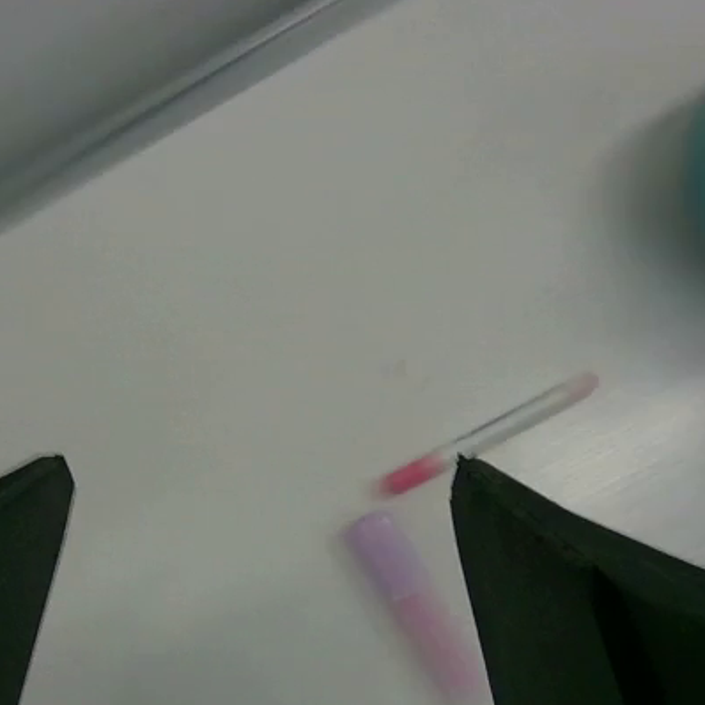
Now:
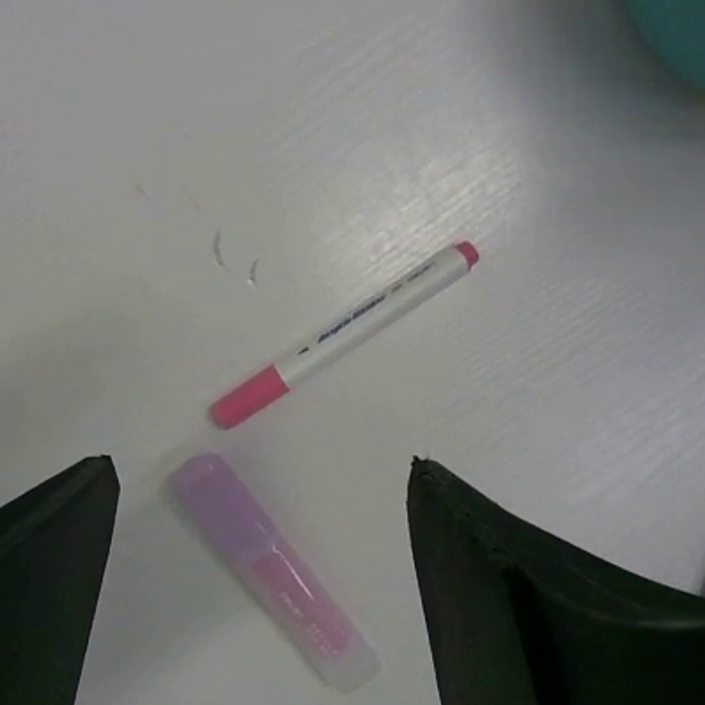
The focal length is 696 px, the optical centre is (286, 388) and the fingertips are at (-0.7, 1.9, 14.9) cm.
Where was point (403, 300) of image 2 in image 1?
[537, 408]
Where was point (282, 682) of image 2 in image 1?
out of view
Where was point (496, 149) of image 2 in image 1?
[608, 309]
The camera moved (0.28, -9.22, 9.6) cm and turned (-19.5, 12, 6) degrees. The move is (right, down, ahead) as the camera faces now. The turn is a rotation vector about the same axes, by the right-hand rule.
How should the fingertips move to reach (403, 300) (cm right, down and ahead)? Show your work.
Same point in image 1: (537, 408)
Lens distortion: small
Corrected for the turn = (537, 408) rotated by (19.5, -12, -6) degrees = (378, 149)
Parallax in y = 149 - 300 = -151 px
Pixels from centre = 149 - 388 = -239 px
Depth = (focal length · move down - pixels from centre · move ahead) / parallax = (696 · (-9.22) - (-239) · 9.6) / (-151) = (-6417.12 - (-2294.4)) / (-151) = -4122.72 / (-151) = 27.3 cm
Right of the camera = (x - centre x) · depth / focal length = (403 - 286) · 27.3 / 696 = 4.6 cm
Down from the camera = (y - centre y) · depth / focal length = (300 - 388) · 27.3 / 696 = -3.5 cm
Offset = (right, down, depth) - fingertips = (4.6, -3.5, 27.3) - (-0.7, 1.9, 14.9) = (5.3, -5.4, 12.4) cm
Would the fingertips close on that exact spot? no
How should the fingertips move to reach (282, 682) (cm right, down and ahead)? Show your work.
Same point in image 1: out of view, so can't triangulate
Depth by eye ≈ 29.9 cm
Right of the camera = (x - centre x) · depth / focal length = (282 - 286) · 29.9 / 696 = -0.2 cm
Down from the camera = (y - centre y) · depth / focal length = (682 - 388) · 29.9 / 696 = 12.6 cm
Offset = (right, down, depth) - fingertips = (-0.2, 12.6, 29.9) - (-0.7, 1.9, 14.9) = (0.5, 10.7, 15.0) cm
Would the fingertips close on that exact spot? no
